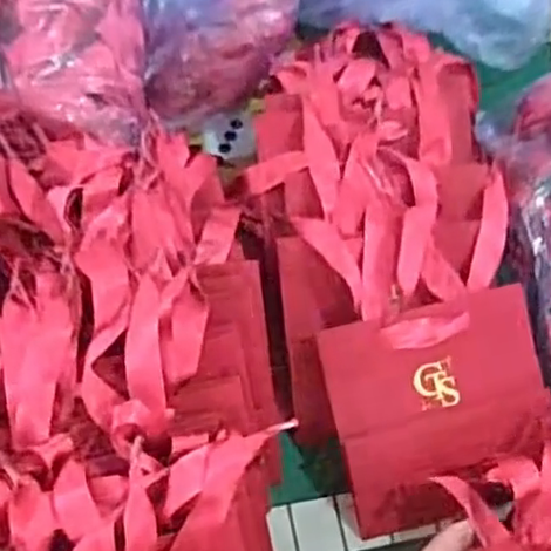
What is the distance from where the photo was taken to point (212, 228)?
0.504m

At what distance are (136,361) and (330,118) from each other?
0.728 feet

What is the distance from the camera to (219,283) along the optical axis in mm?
464

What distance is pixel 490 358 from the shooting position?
0.488 meters

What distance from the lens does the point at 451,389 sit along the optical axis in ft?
1.599

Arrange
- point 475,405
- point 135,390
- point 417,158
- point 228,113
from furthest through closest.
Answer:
1. point 228,113
2. point 417,158
3. point 475,405
4. point 135,390

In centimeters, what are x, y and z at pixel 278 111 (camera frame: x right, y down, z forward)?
(0.3, -11.3, 56.5)

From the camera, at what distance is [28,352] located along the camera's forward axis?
409 millimetres

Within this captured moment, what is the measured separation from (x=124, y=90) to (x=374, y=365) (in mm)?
259

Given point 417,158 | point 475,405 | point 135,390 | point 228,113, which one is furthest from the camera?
point 228,113

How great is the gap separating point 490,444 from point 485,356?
0.186 ft

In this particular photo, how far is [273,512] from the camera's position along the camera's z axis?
48.9cm

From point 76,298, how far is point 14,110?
158 millimetres

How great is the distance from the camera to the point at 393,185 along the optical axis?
0.519m

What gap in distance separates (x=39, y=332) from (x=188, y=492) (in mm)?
120

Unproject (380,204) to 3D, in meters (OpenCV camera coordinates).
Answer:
(0.068, -0.044, 0.503)

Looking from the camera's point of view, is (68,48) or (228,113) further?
(228,113)

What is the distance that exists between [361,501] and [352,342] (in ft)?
0.336

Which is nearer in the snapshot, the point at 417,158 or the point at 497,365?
the point at 497,365

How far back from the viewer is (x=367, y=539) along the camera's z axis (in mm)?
479

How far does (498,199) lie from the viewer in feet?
1.712

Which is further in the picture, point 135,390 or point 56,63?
point 56,63

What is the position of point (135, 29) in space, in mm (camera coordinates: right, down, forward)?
(-99, -174, 590)
